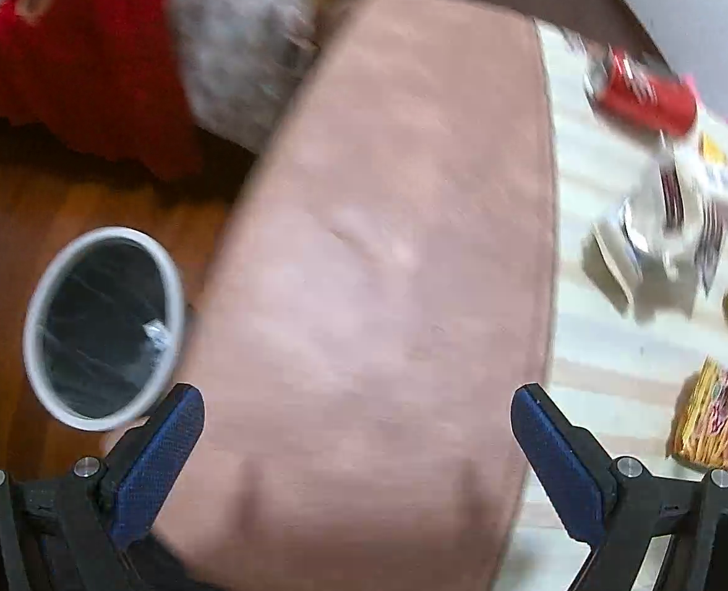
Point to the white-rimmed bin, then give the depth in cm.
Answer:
(102, 327), 48.5 cm

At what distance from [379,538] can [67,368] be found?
0.464 metres

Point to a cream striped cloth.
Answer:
[600,352]

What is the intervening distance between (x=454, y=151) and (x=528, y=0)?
1.620 m

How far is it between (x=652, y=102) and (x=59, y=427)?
1008 millimetres

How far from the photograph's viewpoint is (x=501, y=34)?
0.305 meters

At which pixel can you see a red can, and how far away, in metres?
(644, 96), 0.224 metres

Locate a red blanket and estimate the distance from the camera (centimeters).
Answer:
(62, 62), 41.1 centimeters

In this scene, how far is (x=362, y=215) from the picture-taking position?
22.2 cm

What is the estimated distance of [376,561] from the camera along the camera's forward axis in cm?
15.6

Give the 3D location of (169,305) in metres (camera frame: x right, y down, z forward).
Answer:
(-0.205, 0.012, 0.363)

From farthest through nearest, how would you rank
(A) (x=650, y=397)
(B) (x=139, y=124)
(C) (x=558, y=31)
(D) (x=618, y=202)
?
(B) (x=139, y=124) → (C) (x=558, y=31) → (D) (x=618, y=202) → (A) (x=650, y=397)

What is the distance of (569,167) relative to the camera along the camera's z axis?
9.54 inches

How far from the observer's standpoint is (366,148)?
0.240 metres

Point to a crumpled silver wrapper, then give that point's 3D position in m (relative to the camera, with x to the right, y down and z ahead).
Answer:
(631, 235), at (0.173, -0.036, 0.198)

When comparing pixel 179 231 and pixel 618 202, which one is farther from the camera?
pixel 179 231

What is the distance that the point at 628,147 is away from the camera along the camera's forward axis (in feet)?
0.839

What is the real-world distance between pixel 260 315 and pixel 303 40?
384 mm

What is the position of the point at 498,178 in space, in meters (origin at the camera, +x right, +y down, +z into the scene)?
(0.091, -0.078, 0.236)

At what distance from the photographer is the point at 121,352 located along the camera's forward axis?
20.81 inches

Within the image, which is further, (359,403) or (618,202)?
(618,202)

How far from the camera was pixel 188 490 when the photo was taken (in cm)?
16.4

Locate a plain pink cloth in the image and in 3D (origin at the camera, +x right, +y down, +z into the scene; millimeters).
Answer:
(384, 229), at (12, -39, 219)
